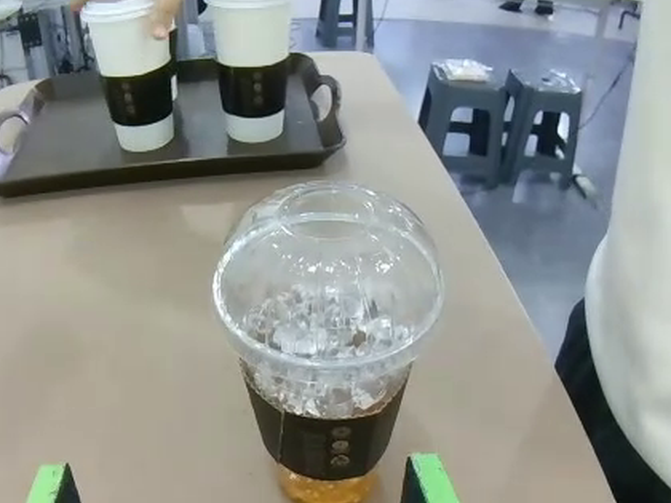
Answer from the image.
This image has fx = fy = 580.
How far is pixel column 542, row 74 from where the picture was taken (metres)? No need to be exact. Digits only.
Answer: 2.20
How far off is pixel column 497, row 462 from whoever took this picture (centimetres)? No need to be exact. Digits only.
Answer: 32
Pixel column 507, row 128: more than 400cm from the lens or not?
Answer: No
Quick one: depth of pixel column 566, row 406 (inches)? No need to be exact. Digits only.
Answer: 14
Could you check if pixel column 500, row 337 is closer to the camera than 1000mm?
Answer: Yes
